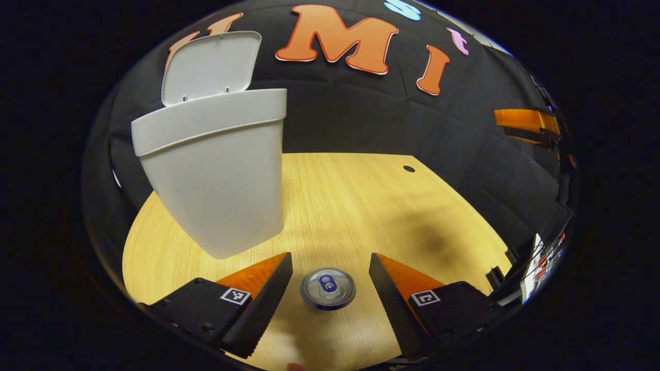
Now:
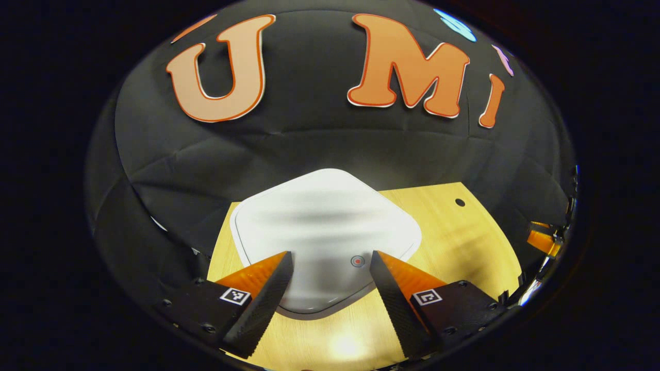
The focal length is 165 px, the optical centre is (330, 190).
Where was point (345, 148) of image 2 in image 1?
hidden
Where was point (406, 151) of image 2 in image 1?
[334, 104]
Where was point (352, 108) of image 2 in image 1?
[279, 63]
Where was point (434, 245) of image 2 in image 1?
[371, 198]
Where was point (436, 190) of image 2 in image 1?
[381, 156]
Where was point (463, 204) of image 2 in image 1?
[412, 170]
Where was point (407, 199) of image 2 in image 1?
[346, 160]
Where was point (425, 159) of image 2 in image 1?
[358, 116]
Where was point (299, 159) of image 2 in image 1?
hidden
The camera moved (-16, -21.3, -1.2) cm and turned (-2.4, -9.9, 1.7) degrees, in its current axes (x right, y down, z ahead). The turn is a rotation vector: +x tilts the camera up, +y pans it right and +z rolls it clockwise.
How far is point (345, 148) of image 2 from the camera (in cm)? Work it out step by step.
In image 1: hidden, so can't triangulate
Depth by eye ≈ 44.7 cm
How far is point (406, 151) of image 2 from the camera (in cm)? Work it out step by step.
In image 1: (334, 104)
Lens distortion: too large to triangulate
Depth by eye ≈ 48.7 cm
